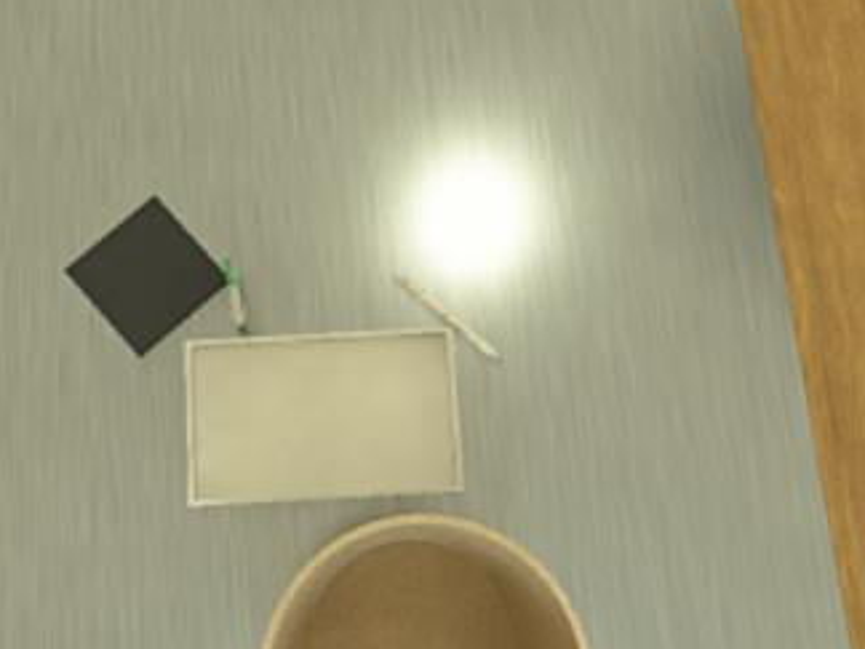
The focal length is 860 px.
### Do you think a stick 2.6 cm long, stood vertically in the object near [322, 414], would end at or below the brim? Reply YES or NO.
NO

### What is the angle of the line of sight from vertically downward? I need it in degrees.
Approximately 13°

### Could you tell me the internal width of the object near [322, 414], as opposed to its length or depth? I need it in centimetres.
Approximately 11.6 cm

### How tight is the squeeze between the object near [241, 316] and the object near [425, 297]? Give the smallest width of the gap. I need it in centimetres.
Approximately 11.9 cm

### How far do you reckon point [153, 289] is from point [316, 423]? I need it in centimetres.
Approximately 16.5 cm

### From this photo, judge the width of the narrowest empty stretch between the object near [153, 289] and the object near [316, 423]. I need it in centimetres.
Approximately 1.7 cm

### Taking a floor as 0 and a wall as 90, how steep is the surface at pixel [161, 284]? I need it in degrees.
Approximately 0°

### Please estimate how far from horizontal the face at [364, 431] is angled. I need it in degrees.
Approximately 0°

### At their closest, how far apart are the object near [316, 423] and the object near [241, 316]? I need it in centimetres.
Approximately 0.6 cm

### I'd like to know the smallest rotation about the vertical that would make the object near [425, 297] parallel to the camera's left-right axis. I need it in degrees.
Approximately 40°

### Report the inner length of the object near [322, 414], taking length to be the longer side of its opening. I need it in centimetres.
Approximately 19.5 cm

